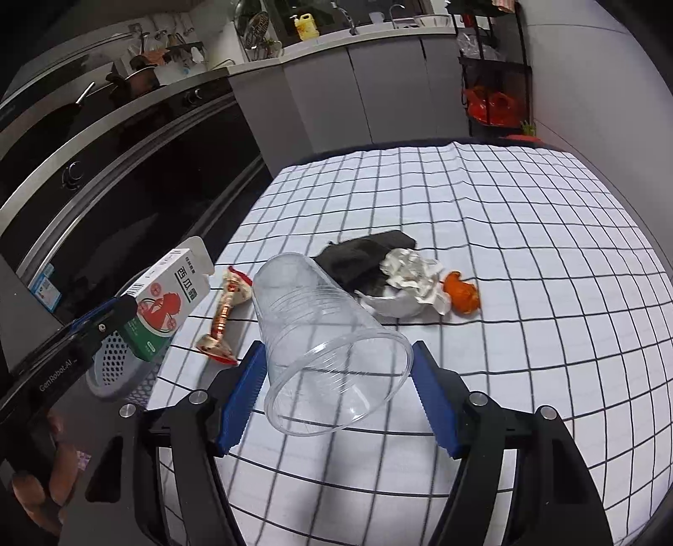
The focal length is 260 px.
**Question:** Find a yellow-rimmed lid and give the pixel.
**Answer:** I don't see a yellow-rimmed lid.

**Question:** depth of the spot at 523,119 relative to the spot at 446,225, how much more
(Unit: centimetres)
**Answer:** By about 35.7 cm.

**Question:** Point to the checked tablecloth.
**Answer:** 526,252

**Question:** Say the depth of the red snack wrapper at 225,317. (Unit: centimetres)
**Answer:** 24.3 cm, roughly.

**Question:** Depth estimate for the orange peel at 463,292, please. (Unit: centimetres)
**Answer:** Its depth is about 20.0 cm.

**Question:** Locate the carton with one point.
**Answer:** 168,307

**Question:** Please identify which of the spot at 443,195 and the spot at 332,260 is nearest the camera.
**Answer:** Looks like the spot at 332,260.

